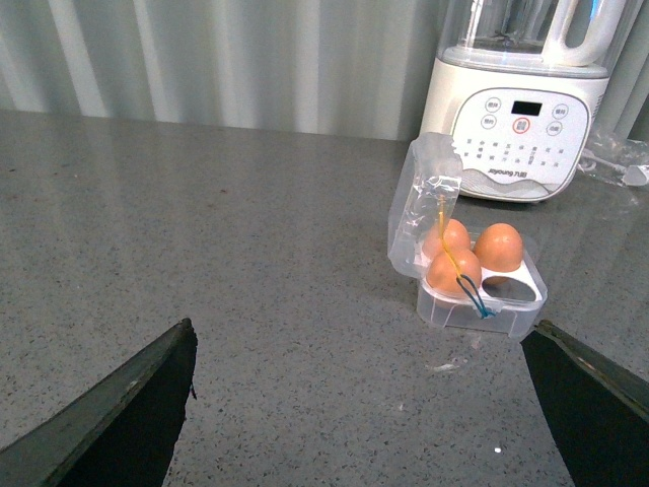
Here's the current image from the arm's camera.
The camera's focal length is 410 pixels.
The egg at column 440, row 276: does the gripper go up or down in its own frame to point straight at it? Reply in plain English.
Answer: Go down.
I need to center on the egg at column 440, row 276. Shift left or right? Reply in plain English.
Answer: Right, I think.
